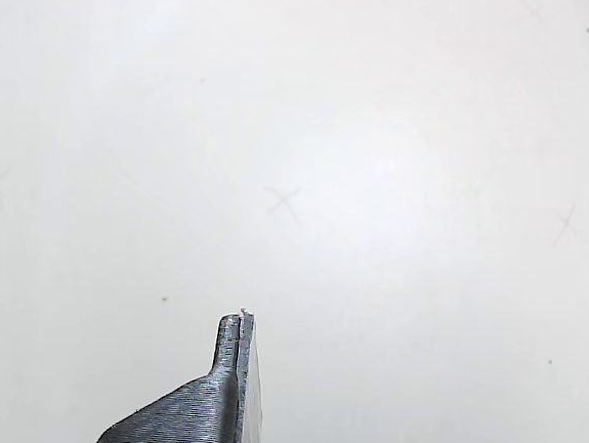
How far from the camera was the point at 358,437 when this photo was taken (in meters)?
0.212

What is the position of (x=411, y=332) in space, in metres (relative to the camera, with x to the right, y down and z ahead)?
(0.038, 0.037, 0.228)

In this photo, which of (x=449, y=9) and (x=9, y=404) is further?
(x=449, y=9)

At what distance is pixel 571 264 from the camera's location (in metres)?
0.244

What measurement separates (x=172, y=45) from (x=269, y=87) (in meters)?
0.043

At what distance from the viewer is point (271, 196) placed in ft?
0.795

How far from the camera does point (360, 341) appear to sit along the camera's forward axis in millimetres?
225

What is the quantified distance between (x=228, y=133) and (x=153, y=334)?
78mm

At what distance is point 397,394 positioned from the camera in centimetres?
21.9

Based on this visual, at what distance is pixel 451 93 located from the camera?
269mm

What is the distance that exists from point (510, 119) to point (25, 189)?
0.614 ft

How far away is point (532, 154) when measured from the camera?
262 millimetres

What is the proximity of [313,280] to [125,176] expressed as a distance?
0.244 ft

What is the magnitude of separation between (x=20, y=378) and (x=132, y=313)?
0.148ft

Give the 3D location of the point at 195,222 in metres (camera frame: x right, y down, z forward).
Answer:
(-0.033, 0.000, 0.236)

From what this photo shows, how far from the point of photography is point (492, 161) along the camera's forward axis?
258mm

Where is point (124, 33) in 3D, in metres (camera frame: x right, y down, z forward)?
(-0.068, -0.075, 0.265)

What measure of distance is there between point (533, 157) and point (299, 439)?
140mm

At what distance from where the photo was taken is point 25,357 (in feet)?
0.689

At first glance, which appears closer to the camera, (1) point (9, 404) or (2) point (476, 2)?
(1) point (9, 404)
